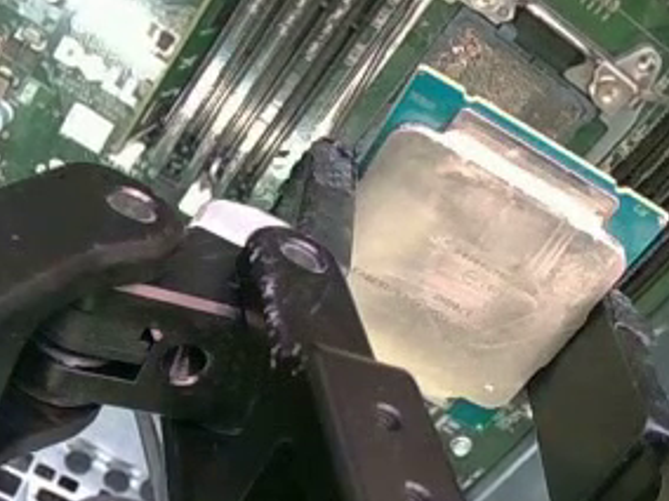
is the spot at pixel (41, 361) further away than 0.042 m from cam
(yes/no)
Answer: yes
